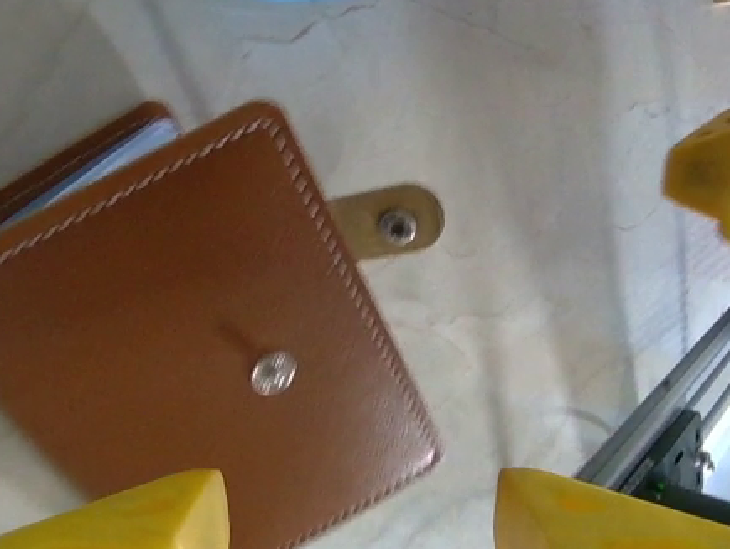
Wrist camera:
From the camera, how far is point (427, 262)? (in cm) Round it. 25
From the camera, how far is point (574, 91)? (in cm) Round it. 32
From the camera, how far is point (344, 279)? (in cm) Round it. 13
From the camera, how far is point (155, 464)? (in cm) Round it. 14
